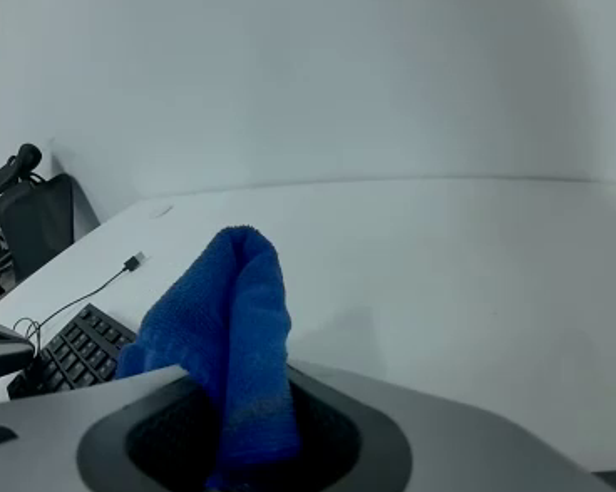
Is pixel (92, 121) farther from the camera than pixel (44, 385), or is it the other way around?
pixel (92, 121)
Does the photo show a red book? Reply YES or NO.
NO
